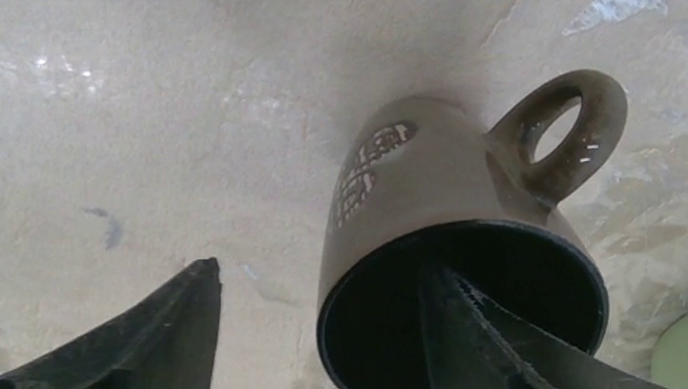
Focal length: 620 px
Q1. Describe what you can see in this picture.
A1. A brownish-grey mug with a dark interior lies on a pale, worn surface, with your two dark gripper fingers at the bottom and one of them reaching into the mug's opening.

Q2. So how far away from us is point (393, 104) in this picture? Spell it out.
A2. Twenty centimetres.

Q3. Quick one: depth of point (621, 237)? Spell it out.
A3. Twenty-four centimetres.

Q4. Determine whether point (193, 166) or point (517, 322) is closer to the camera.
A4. Point (517, 322).

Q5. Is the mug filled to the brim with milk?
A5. No, it isn't.

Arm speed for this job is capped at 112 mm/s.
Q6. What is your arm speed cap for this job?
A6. My arm speed is capped at 112 mm/s.

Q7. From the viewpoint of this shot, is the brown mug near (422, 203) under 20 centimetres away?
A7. Yes.

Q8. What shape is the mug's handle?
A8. A rounded loop

